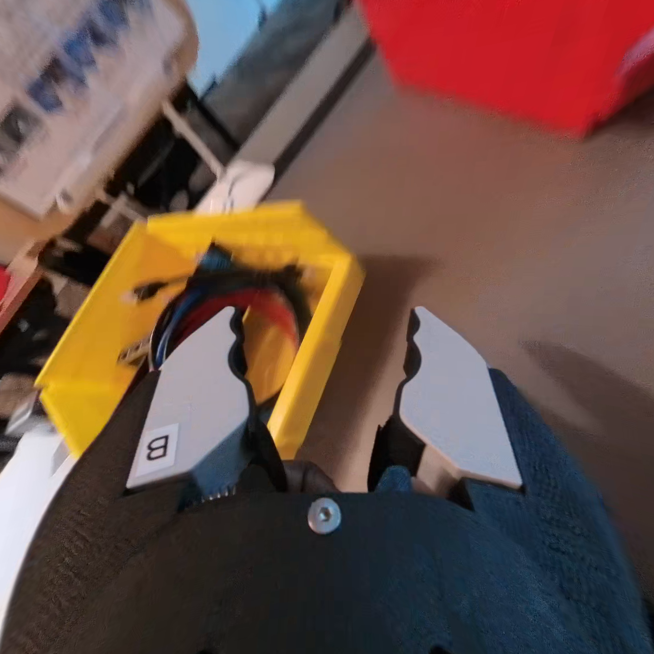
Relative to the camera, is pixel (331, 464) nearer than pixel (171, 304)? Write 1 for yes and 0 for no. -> 1
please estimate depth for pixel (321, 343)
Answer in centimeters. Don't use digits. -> nineteen centimetres
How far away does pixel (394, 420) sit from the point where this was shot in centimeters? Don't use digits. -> seven centimetres
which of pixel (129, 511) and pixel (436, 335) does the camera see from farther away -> pixel (436, 335)
